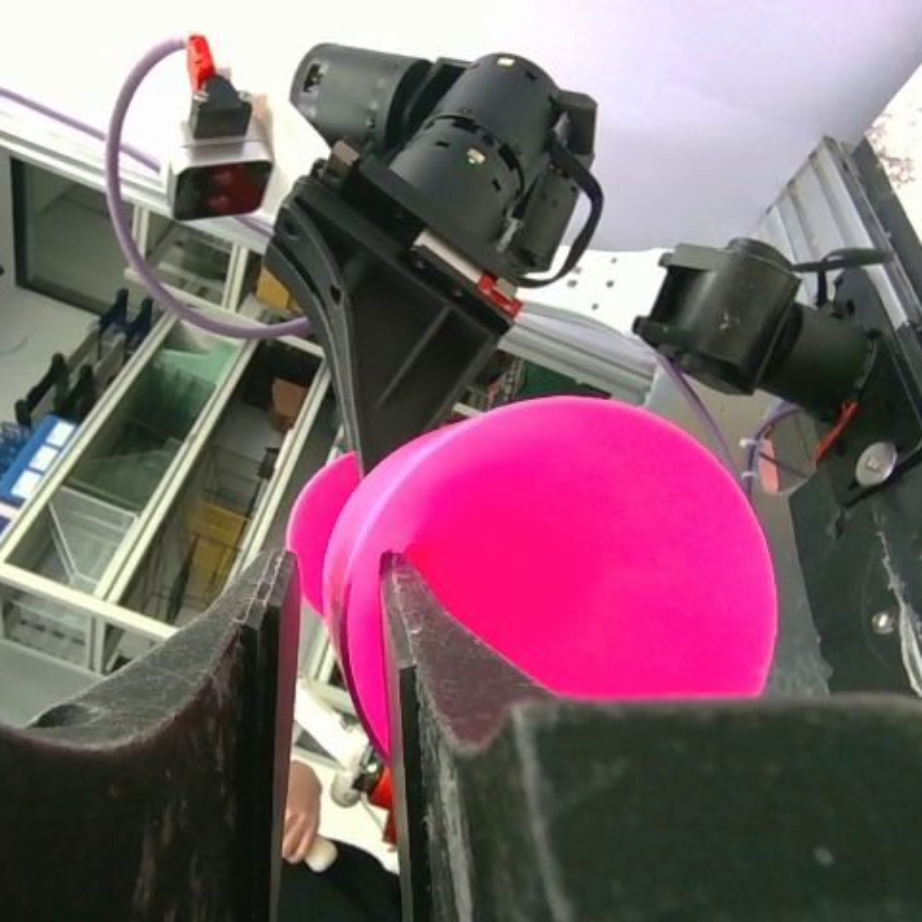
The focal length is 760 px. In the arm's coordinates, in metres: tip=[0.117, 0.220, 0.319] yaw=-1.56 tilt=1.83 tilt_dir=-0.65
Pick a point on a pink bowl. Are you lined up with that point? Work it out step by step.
Pink bowl: at (571, 527)
Spot straight below the gripper: (353, 572)
Error right in the image ~ 0.023 m
Error up in the image ~ 0.014 m
Image right, in the arm's axes = (cos(yaw), sin(yaw)) = (cos(-1.56), sin(-1.56)) = (0.011, -1.000)
Image up, in the arm's axes = (-sin(yaw), cos(yaw)) = (1.000, 0.011)
Move = error right * image right + error up * image up = 0.023 * (0.011, -1.000) + 0.014 * (1.000, 0.011) = (0.014, -0.023) m
Target = tip + move = (0.117, 0.220) + (0.014, -0.023) = (0.131, 0.197) m
Distance to move = sqrt(0.014**2 + (-0.023)**2) = 0.027 m
Lined up (within 0.02 m)? 0.027 >= 0.02, so no
